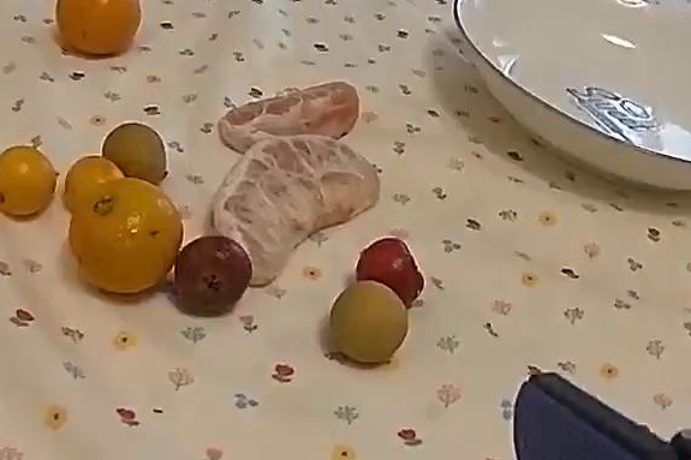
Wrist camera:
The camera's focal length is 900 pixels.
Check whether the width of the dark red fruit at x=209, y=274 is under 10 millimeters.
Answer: no
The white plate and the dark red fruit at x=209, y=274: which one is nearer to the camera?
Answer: dark red fruit
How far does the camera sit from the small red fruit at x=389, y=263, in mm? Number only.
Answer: 308
